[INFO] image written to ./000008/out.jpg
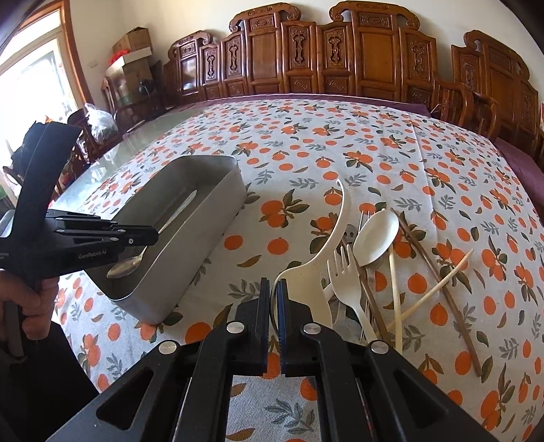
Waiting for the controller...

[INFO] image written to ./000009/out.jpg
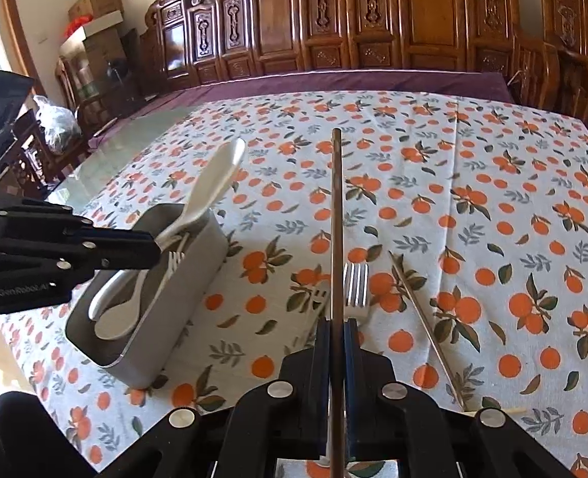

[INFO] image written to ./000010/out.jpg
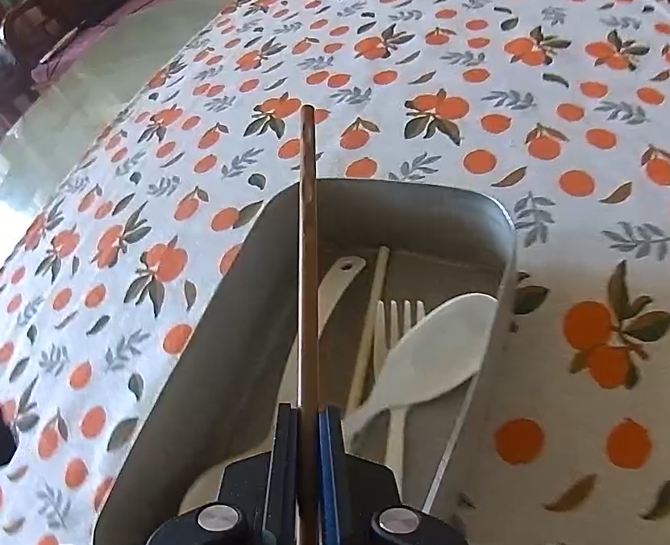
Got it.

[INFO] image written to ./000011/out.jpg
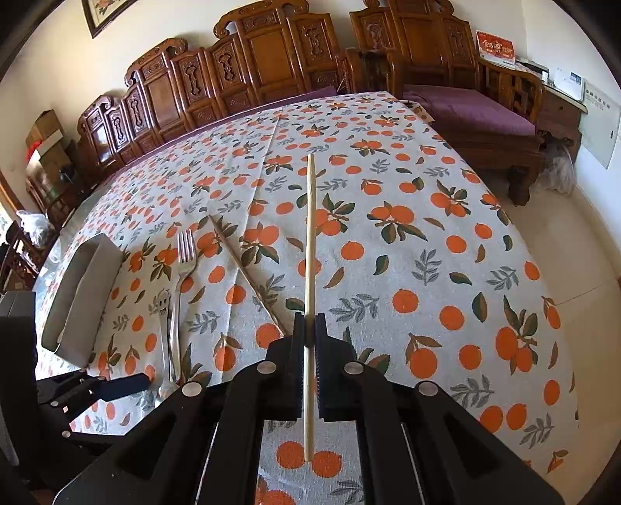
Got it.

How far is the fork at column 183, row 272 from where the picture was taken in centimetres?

roughly 24.5 cm

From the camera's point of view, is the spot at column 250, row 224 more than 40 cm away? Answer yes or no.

no

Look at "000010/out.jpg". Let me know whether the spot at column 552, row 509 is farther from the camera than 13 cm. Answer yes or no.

yes

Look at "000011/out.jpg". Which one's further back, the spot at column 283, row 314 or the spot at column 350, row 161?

the spot at column 350, row 161

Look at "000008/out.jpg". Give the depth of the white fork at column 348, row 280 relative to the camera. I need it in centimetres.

roughly 16.7 cm

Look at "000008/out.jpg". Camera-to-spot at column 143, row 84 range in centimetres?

roughly 132.3 cm

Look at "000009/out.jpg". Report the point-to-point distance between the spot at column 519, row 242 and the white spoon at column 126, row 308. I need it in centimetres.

roughly 44.3 cm

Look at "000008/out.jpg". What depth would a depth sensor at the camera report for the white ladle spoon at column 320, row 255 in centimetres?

roughly 14.8 cm

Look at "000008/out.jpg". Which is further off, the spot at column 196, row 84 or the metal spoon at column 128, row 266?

the spot at column 196, row 84

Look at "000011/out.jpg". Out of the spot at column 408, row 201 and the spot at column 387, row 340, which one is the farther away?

the spot at column 408, row 201

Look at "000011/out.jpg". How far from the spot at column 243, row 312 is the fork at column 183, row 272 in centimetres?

roughly 10.3 cm

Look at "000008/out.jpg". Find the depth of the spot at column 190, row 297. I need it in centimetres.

roughly 18.7 cm

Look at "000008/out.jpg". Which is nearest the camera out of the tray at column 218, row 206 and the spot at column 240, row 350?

the spot at column 240, row 350

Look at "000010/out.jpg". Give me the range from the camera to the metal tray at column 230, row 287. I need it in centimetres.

roughly 22.5 cm

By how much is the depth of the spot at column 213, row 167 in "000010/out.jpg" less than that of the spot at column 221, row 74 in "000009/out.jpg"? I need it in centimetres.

112.1 cm

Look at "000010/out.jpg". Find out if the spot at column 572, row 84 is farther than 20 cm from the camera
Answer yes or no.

yes

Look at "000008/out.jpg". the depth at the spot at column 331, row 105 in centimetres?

roughly 54.0 cm

